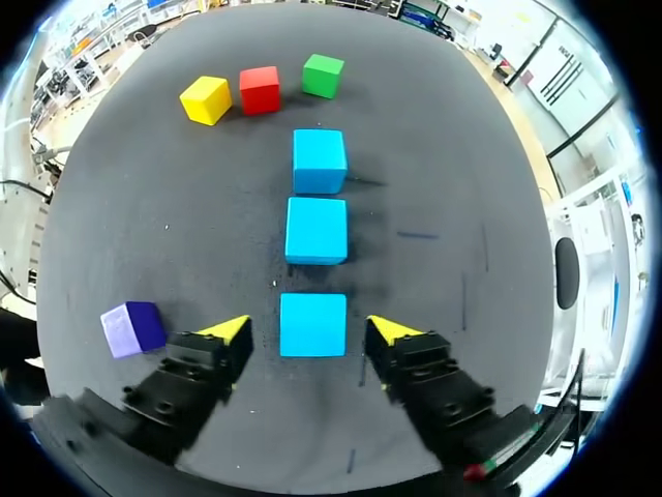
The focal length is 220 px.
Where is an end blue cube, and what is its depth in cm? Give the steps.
Pixel: (312, 324)
Edges: (280, 325), (347, 325)
Size in pixels = 347 - 280 = 67 px
Real size ~ 3.0 cm
Distance from the camera = focal length * real size / size in pixels = 220 * 3.0 / 67 = 9.9 cm
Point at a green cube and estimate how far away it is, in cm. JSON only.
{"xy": [323, 76], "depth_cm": 14.5}
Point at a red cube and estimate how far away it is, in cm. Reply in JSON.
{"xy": [260, 90], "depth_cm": 13.2}
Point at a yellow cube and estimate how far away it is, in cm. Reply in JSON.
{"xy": [205, 100], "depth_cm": 12.3}
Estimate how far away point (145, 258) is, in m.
0.119
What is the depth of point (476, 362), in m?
0.124
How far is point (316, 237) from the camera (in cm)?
10.4
